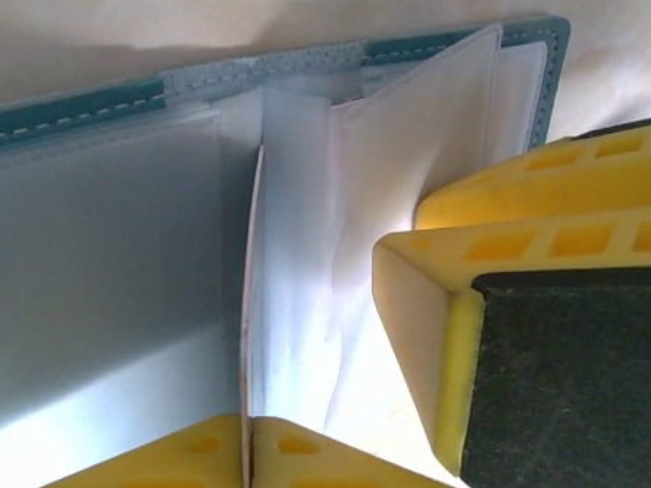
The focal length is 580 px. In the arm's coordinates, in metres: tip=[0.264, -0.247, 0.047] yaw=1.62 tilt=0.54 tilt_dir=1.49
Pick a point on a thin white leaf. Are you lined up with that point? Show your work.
Thin white leaf: pixel (247, 316)
Where the gripper would land: (170, 334)
Error right in the picture ≈ 0.014 m
Error up in the picture ≈ 0.003 m
Picture right, in the arm's axes = (cos(yaw), sin(yaw)) = (cos(1.62), sin(1.62)) = (-0.049, 0.999)
Picture up, in the arm's axes = (-sin(yaw), cos(yaw)) = (-0.999, -0.049)
Move = error right * picture right + error up * picture up = 0.014 * (-0.049, 0.999) + 0.003 * (-0.999, -0.049) = (-0.004, 0.014) m
Target = tip + move = (0.264, -0.247) + (-0.004, 0.014) = (0.260, -0.233) m
Length of the move = sqrt((-0.004)^2 + 0.014^2) = 0.015 m
Lined up (within 0.02 m)? 0.015 < 0.02, so yes
